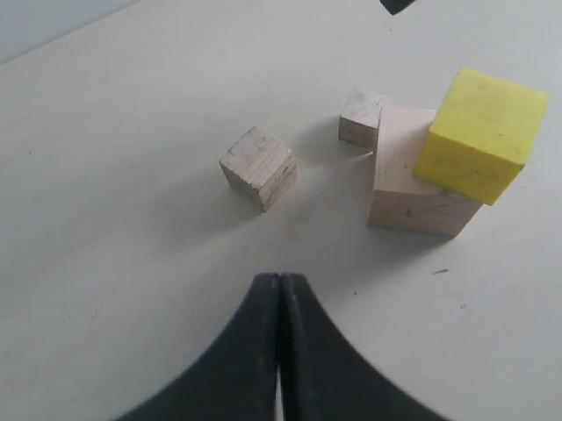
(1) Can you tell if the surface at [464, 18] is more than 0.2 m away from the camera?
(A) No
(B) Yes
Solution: (B)
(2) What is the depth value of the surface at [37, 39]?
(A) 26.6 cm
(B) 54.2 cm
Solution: (B)
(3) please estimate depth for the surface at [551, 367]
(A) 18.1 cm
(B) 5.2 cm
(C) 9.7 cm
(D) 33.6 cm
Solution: (D)
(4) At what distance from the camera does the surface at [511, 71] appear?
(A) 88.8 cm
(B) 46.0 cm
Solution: (B)
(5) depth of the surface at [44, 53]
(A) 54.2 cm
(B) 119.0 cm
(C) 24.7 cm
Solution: (A)
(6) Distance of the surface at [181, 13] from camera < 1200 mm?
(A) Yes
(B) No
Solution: (A)
